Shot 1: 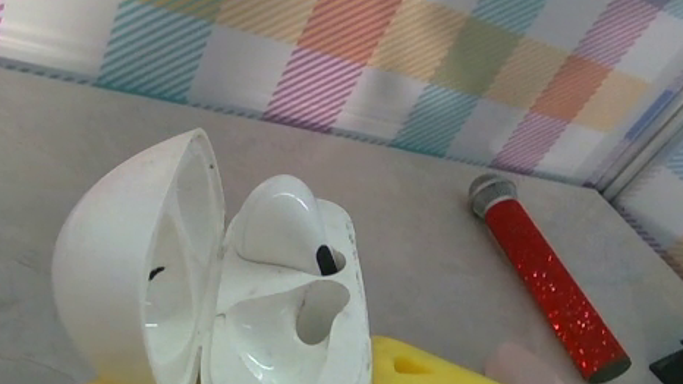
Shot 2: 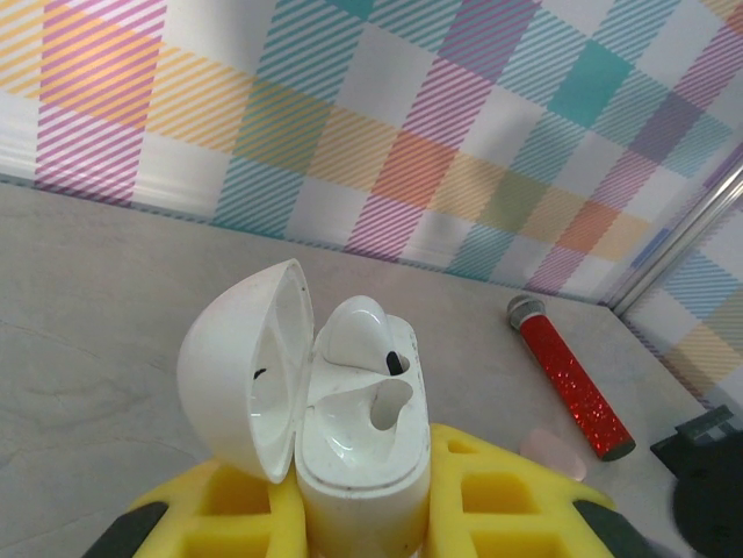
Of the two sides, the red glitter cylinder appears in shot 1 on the right.
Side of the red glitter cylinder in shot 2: right.
